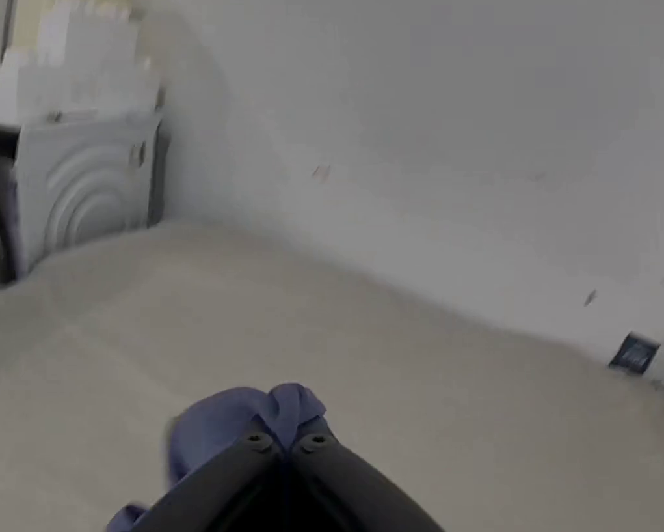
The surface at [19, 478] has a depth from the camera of 32 centimeters.
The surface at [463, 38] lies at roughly 89 centimeters from the camera.
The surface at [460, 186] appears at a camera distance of 105 centimeters.
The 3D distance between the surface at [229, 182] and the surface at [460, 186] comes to 79 centimeters.
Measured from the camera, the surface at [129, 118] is 98 centimeters away.
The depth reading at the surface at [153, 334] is 66 centimeters.
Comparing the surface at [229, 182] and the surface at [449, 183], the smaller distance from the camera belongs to the surface at [449, 183].
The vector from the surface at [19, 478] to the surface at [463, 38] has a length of 137 centimeters.
